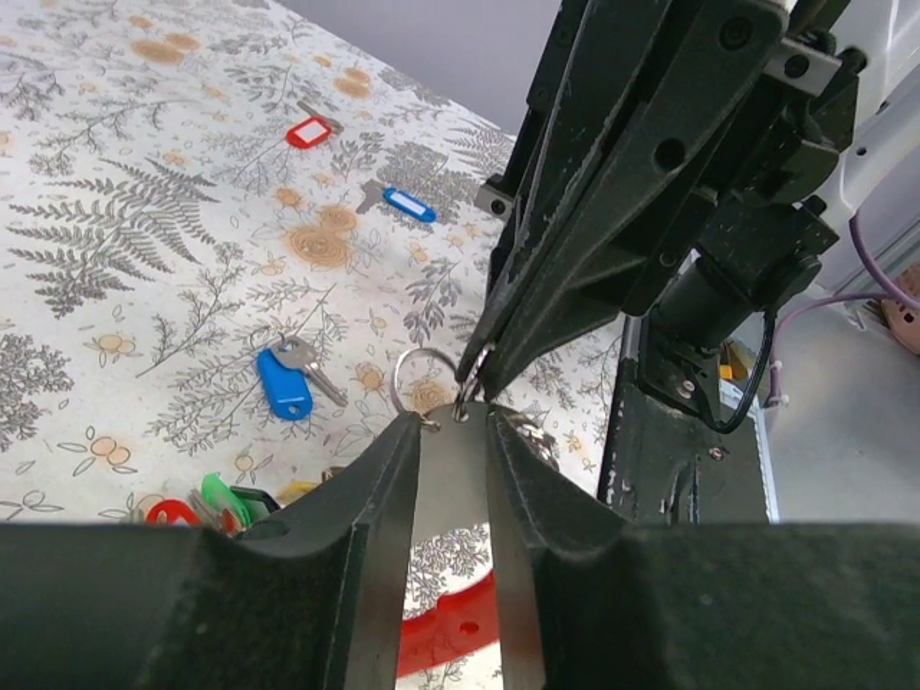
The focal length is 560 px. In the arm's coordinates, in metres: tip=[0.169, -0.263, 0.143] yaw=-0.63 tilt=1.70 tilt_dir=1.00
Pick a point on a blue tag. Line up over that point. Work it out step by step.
Blue tag: pixel (289, 396)
Going straight down, the gripper lands at: (443, 431)
Error right in the image ≈ -0.042 m
Error up in the image ≈ 0.102 m
Image right, in the arm's axes = (cos(yaw), sin(yaw)) = (cos(-0.63), sin(-0.63)) = (0.808, -0.589)
Image up, in the arm's axes = (-sin(yaw), cos(yaw)) = (0.589, 0.808)
Move = error right × image right + error up × image up = -0.042 × (0.808, -0.589) + 0.102 × (0.589, 0.808) = (0.026, 0.107) m
New position = tip + move = (0.169, -0.263) + (0.026, 0.107) = (0.195, -0.156) m
Distance to move = √(0.026² + 0.107²) = 0.110 m
Lined up before the move (within 0.02 m)? 0.110 ≥ 0.02, so no
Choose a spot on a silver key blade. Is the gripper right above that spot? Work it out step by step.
Silver key blade: pixel (295, 352)
Going straight down, the gripper lands at: (443, 431)
Error right in the image ≈ -0.046 m
Error up in the image ≈ 0.132 m
Image right, in the arm's axes = (cos(yaw), sin(yaw)) = (cos(-0.63), sin(-0.63)) = (0.808, -0.589)
Image up, in the arm's axes = (-sin(yaw), cos(yaw)) = (0.589, 0.808)
Move = error right × image right + error up × image up = -0.046 × (0.808, -0.589) + 0.132 × (0.589, 0.808) = (0.041, 0.134) m
New position = tip + move = (0.169, -0.263) + (0.041, 0.134) = (0.210, -0.129) m
Distance to move = √(0.041² + 0.134²) = 0.140 m
Lined up (within 0.02 m)? 0.140 ≥ 0.02, so no
